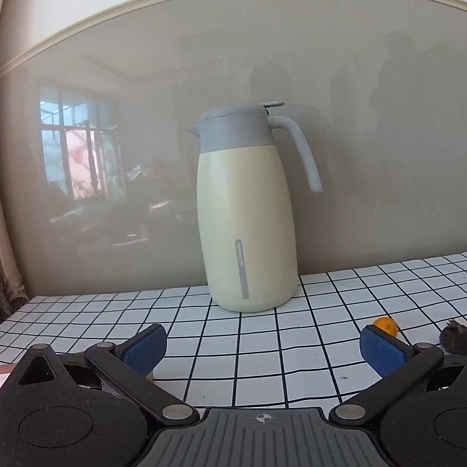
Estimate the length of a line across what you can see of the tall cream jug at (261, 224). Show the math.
True size ~ 26.9 cm
Endpoints: (249, 104), (270, 308)
Apparent size = sqrt((270 - 249)**2 + (308 - 104)**2) = 205 px
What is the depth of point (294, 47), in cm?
41.2
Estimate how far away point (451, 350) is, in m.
0.25
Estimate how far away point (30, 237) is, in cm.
50.4
